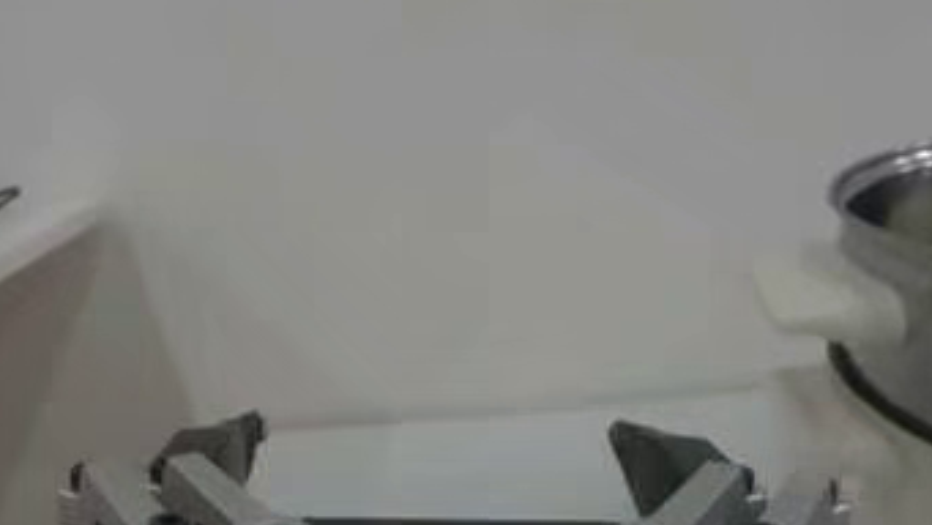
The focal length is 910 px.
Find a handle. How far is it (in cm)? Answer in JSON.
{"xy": [824, 299], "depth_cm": 34.5}
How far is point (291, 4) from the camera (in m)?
0.684
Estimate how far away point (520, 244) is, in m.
0.702
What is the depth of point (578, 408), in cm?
70.9
